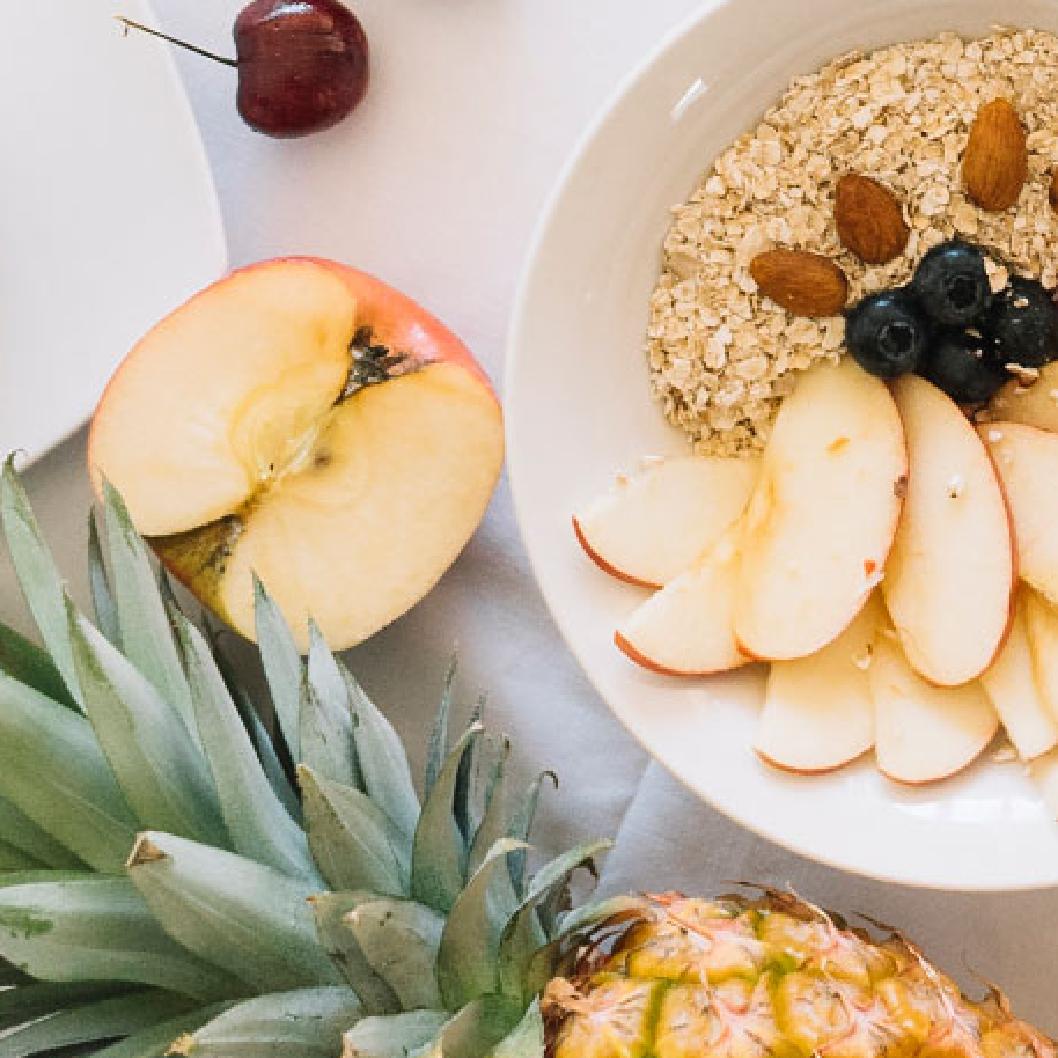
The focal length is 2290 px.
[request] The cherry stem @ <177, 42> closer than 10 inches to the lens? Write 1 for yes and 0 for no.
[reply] 0
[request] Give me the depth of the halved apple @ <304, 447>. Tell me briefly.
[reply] The distance from the camera to the halved apple @ <304, 447> is 18.2 inches.
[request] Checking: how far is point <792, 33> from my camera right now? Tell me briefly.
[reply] From where the picture was taken, point <792, 33> is about 17.4 inches away.
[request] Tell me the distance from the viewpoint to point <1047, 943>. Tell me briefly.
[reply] The distance between the lens and point <1047, 943> is 18.9 inches.
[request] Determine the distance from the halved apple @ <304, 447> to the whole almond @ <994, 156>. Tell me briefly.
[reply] distance from the halved apple @ <304, 447> to the whole almond @ <994, 156> is roughly 5.8 inches
